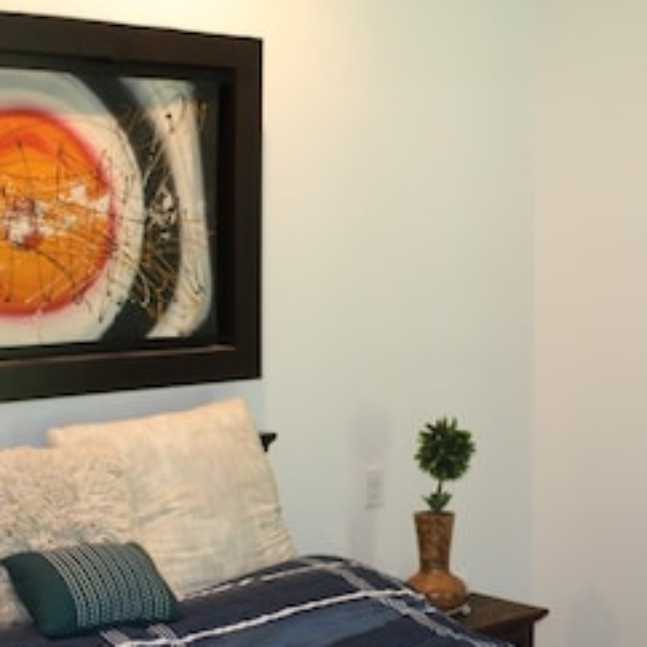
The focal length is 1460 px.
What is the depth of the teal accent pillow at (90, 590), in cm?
300.8
